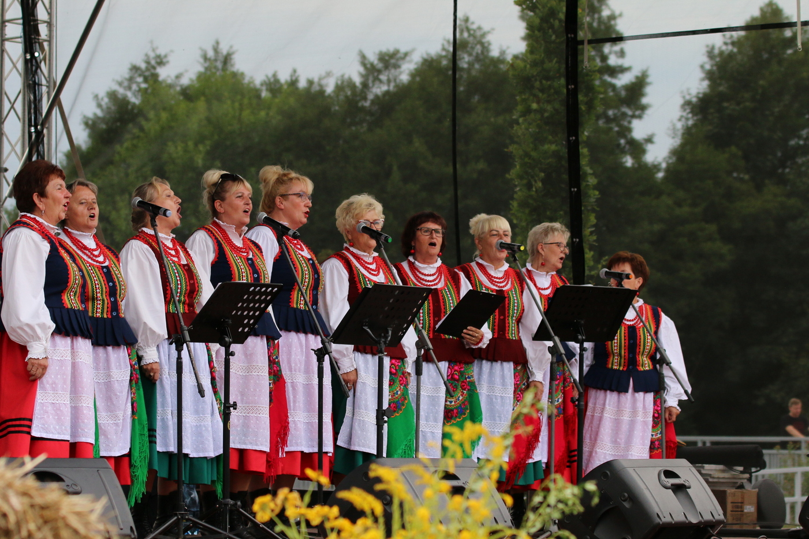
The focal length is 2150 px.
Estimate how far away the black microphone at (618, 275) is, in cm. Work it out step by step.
Opposite edges: (599, 271), (632, 277)
True span across the line of sight ~ 18.3 cm
Span in the image = sqrt((632 - 599)**2 + (277 - 271)**2) = 34 px
Depth = focal length * true span / span in the image = 2150 * 18.3 / 34 = 1157.2 cm
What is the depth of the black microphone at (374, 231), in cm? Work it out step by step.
Opposite edges: (358, 222), (391, 242)
True span across the line of sight ~ 17.7 cm
Span in the image = sqrt((391 - 358)**2 + (242 - 222)**2) = 39 px
Depth = focal length * true span / span in the image = 2150 * 17.7 / 39 = 975.8 cm
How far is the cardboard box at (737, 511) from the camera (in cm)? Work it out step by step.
Opposite edges: (712, 492), (757, 492)
True span across the line of sight ~ 27.1 cm
Span in the image = 757 - 712 = 45 px
Depth = focal length * true span / span in the image = 2150 * 27.1 / 45 = 1294.8 cm
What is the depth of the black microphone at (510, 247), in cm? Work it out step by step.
Opposite edges: (495, 243), (525, 249)
True span across the line of sight ~ 15.0 cm
Span in the image = sqrt((525 - 495)**2 + (249 - 243)**2) = 31 px
Depth = focal length * true span / span in the image = 2150 * 15.0 / 31 = 1040.3 cm
